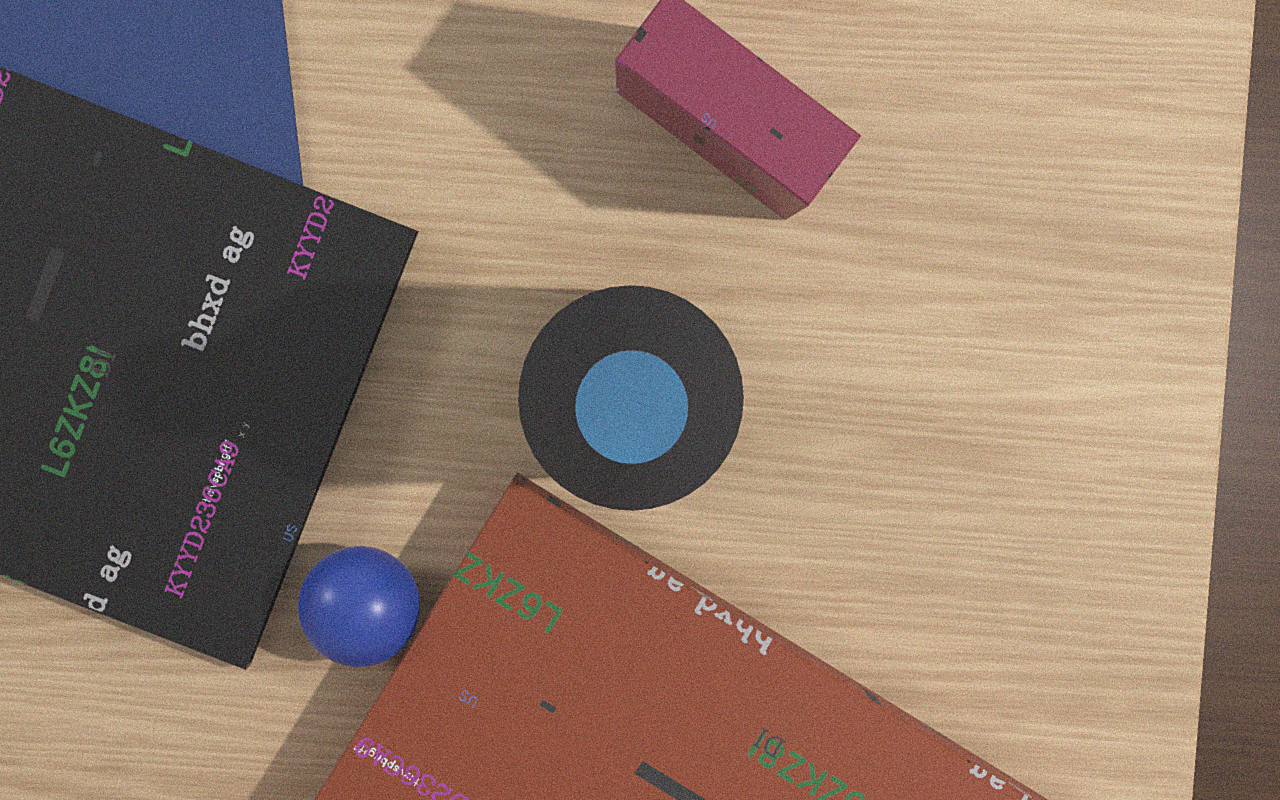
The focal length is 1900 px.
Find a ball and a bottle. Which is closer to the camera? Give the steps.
Ball: pixel (359, 606), depth ≈ 65.4 cm
Bottle: pixel (630, 398), depth ≈ 50.6 cm
Comparison: 50.6 < 65.4
Closer: bottle
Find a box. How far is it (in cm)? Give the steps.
Position in the image: (731, 107)
Edges: (634, 34), (827, 180)
Apparent size = √((827 − 634)² + (180 − 34)²) = 242 px
Physical size ≈ 7.6 cm
Distance from the camera = focal length × physical size ÷ apparent size = 1900 × 7.6 ÷ 242 = 59.7 cm
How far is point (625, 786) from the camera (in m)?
0.670
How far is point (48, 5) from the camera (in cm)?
68.4
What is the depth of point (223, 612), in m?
0.683
